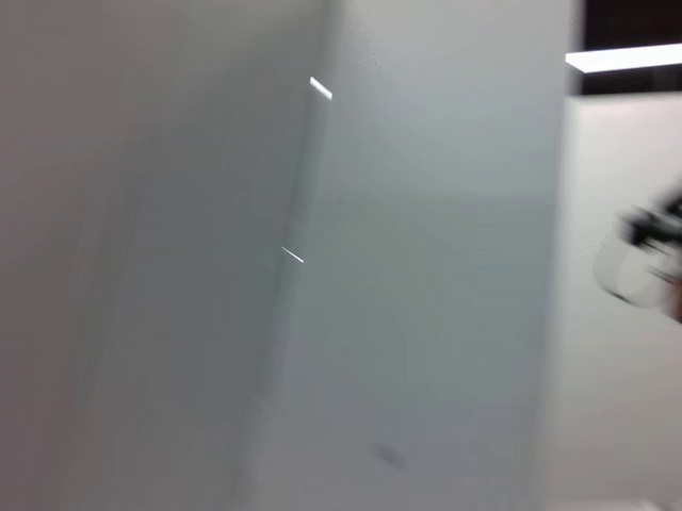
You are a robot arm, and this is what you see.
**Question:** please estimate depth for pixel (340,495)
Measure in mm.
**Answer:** 890 mm

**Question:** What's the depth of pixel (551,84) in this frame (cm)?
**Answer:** 89.6 cm

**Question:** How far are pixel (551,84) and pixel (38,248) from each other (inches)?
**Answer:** 26.7 in

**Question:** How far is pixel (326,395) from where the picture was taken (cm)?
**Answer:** 91.8 cm

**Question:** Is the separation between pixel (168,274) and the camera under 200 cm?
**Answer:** yes

